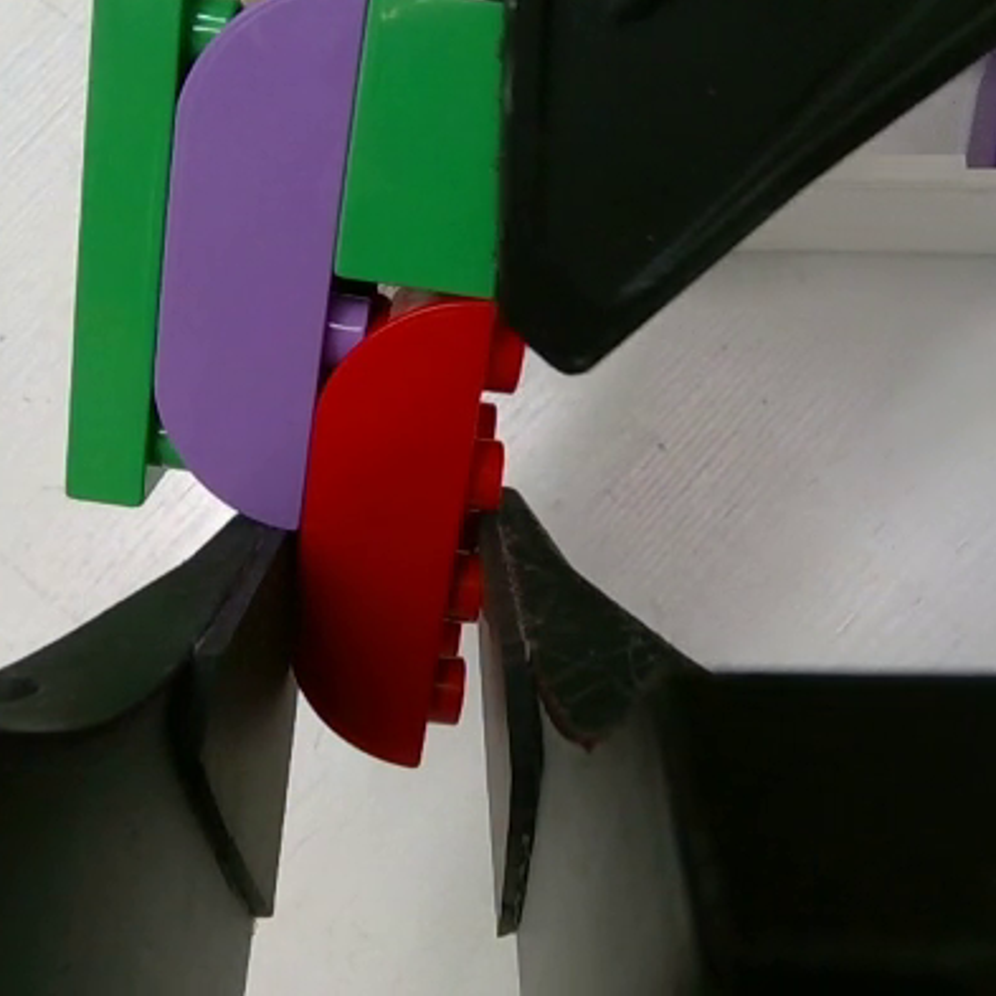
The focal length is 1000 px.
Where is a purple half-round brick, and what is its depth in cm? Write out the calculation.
Position in the image: (264, 102)
Edges: (169, 236), (333, 256)
Size in the image = √((333 - 169)² + (256 - 236)²) = 165 px
True size ≈ 1.9 cm
Distance = focal length × true size / size in the image = 1000 × 1.9 / 165 = 11.5 cm
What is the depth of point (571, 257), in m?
0.10
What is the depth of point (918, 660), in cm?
32.3
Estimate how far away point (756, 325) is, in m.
0.34
